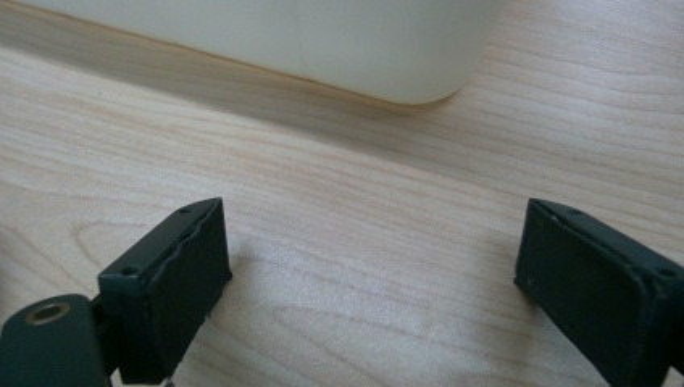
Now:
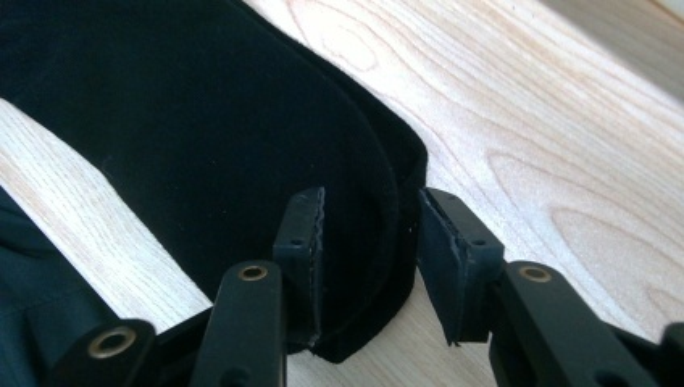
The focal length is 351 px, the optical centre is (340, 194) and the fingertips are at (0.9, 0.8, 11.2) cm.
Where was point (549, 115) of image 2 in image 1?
[142, 170]
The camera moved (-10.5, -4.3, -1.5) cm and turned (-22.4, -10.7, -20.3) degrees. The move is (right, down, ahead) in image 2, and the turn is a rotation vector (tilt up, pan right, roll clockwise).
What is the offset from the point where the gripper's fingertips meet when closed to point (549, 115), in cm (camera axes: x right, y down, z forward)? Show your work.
Same point in image 1: (142, 170)
Lens distortion: small
With the camera's turn undone = (142, 170) rotated by (22.4, 10.7, 20.3) degrees = (245, -32)
Parallax in x = 245 - 549 = -304 px
Pixels from centre = 245 - 340 = -95 px
Depth = (focal length * move right - pixels from centre * move ahead) / parallax = (351 * (-10.5) - (-95) * (-1.5)) / (-304) = (-3685.5 - 142.5) / (-304) = -3828 / (-304) = 12.6 cm
Right of the camera = (x - centre x) * depth / focal length = (549 - 340) * 12.6 / 351 = 7.5 cm
Down from the camera = (y - centre y) * depth / focal length = (115 - 194) * 12.6 / 351 = -2.8 cm
From the fingertips = (right, down, depth) - fingertips = (7.5, -2.8, 12.6) - (0.9, 0.8, 11.2) = (6.6, -3.6, 1.4) cm
Between the fingers? no
